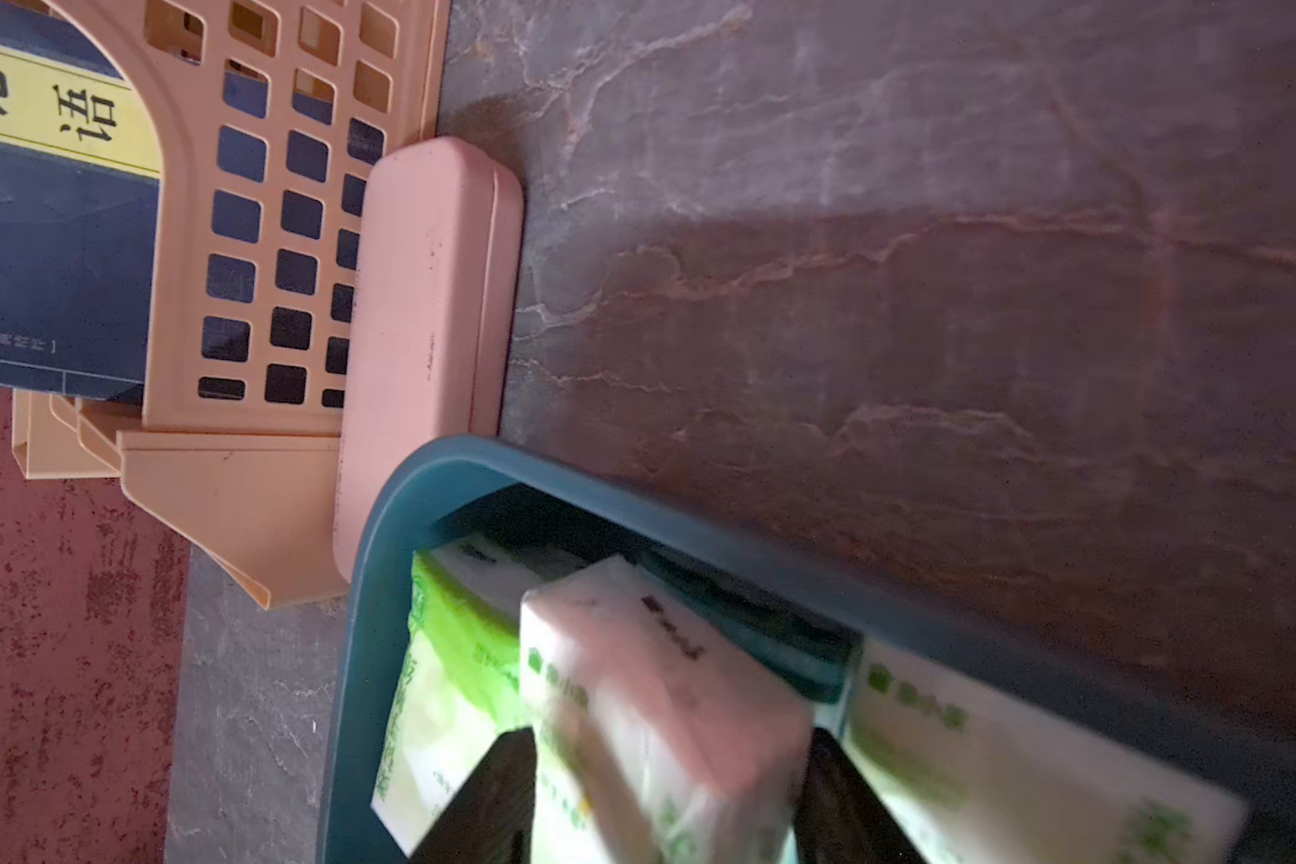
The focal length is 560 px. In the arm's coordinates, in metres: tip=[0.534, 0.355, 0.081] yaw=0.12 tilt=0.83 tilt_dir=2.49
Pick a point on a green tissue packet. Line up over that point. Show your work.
Green tissue packet: pixel (644, 665)
Going straight down, the gripper lands at: (657, 764)
Offset right in the picture ≈ 0.000 m
Offset up in the picture ≈ 0.016 m
Picture right, in the arm's axes = (cos(yaw), sin(yaw)) = (cos(0.12), sin(0.12)) = (0.993, 0.120)
Picture up, in the arm's axes = (-sin(yaw), cos(yaw)) = (-0.120, 0.993)
Move = offset right × picture right + offset up × picture up = 0.000 × (0.993, 0.120) + 0.016 × (-0.120, 0.993) = (-0.002, 0.016) m
Goal = tip + move = (0.534, 0.355) + (-0.002, 0.016) = (0.532, 0.371) m
Distance to move = √((-0.002)² + 0.016²) = 0.016 m
Lined up to begin with (within 0.02 m)? 0.016 < 0.02, so yes
